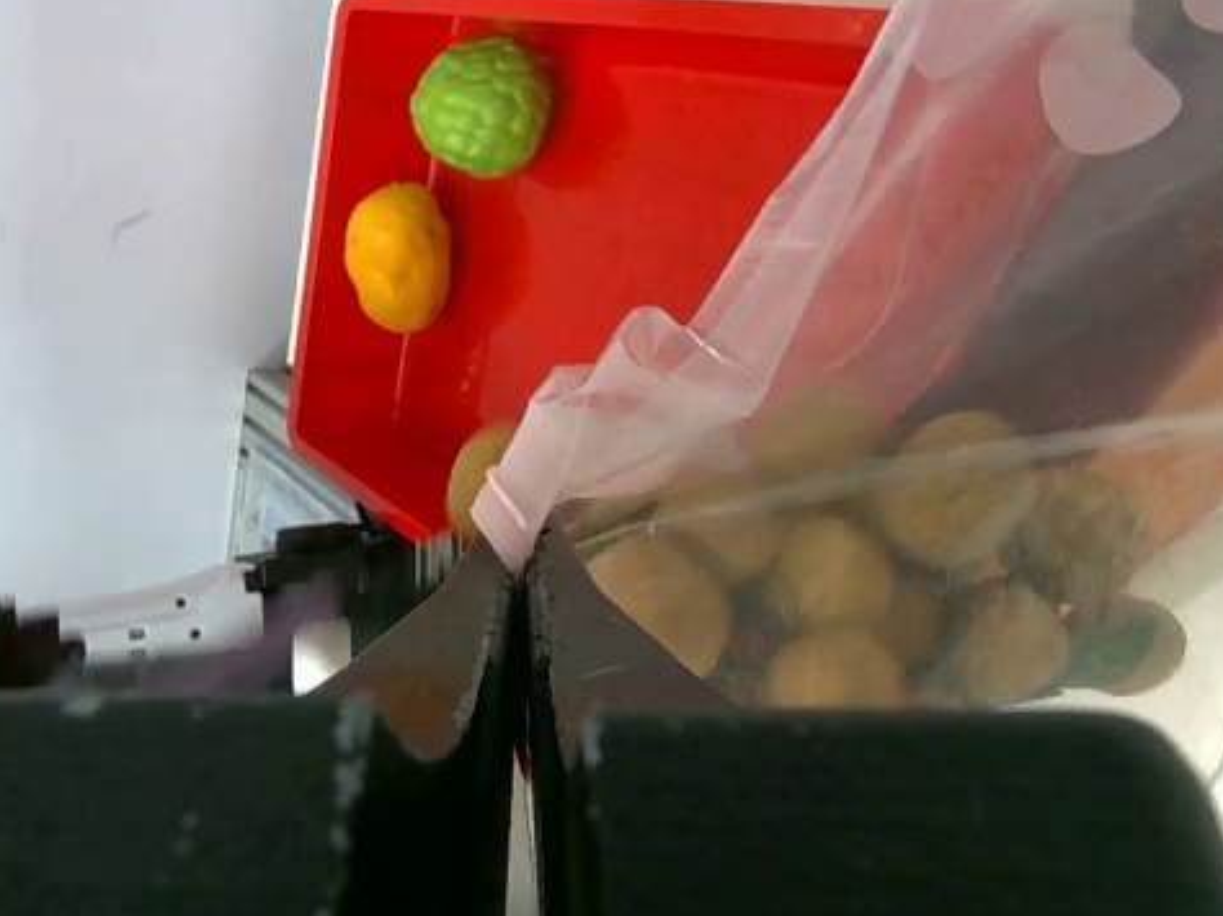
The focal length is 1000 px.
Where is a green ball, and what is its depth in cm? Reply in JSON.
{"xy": [481, 104], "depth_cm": 52.6}
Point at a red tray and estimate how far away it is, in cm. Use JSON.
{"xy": [687, 99], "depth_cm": 50.0}
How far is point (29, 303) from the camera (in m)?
0.730
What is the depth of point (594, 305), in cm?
55.5
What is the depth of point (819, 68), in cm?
40.5
